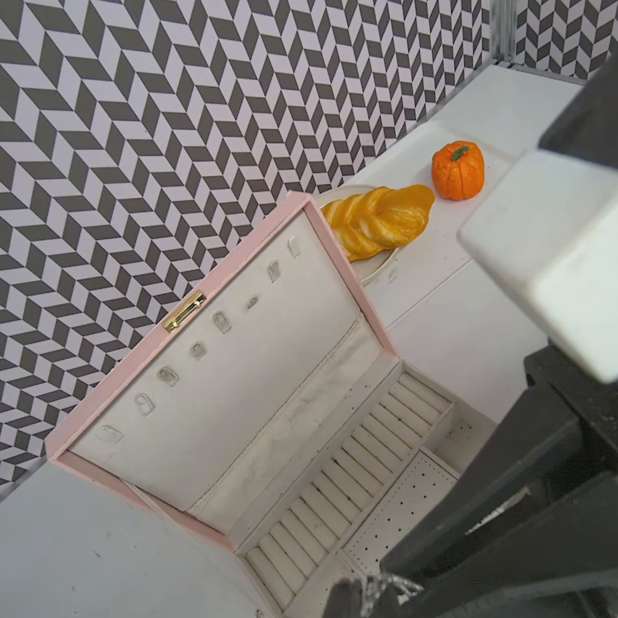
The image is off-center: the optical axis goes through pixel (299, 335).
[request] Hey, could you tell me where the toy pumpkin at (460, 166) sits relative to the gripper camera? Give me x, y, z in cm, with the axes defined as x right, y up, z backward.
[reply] (17.2, 24.4, -53.6)
